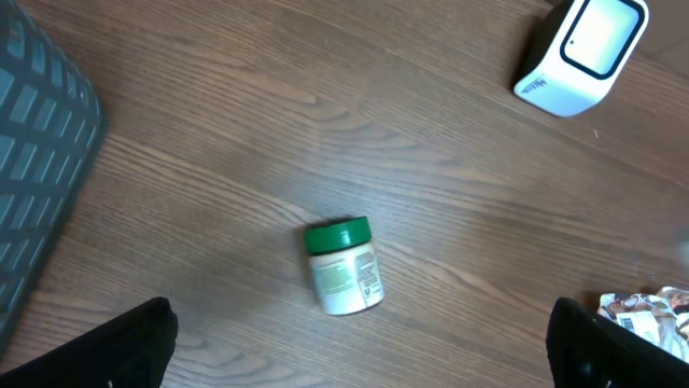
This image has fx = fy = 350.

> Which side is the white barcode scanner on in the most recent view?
right
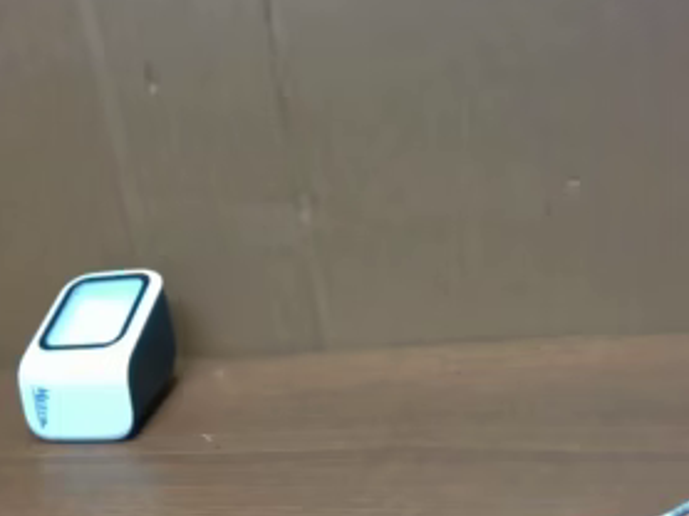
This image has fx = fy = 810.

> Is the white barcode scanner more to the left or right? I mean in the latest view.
left
